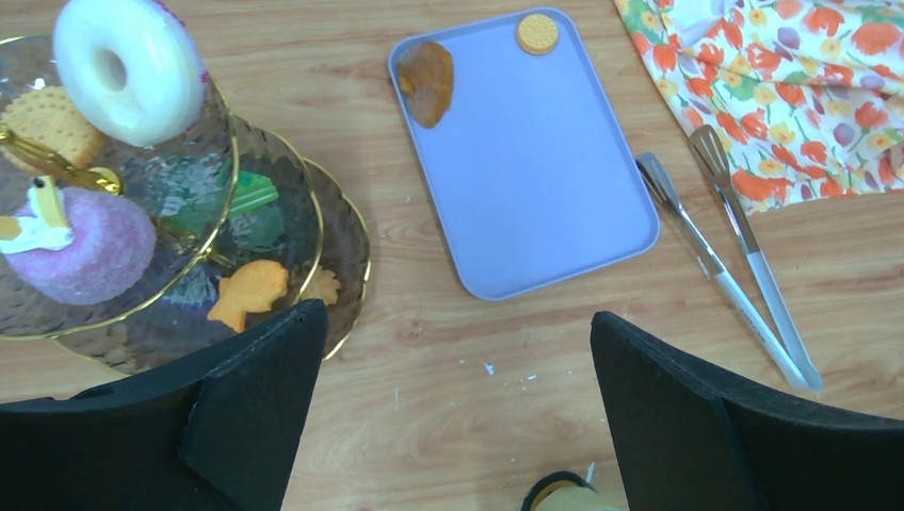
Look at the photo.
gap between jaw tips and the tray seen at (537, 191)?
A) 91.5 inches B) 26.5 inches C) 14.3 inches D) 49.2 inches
C) 14.3 inches
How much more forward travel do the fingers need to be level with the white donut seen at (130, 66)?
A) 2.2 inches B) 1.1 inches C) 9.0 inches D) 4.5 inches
D) 4.5 inches
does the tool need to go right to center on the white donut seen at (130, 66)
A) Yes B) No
B) No
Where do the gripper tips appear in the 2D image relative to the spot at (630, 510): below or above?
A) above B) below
A) above
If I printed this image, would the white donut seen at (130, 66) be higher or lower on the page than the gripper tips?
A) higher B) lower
A) higher
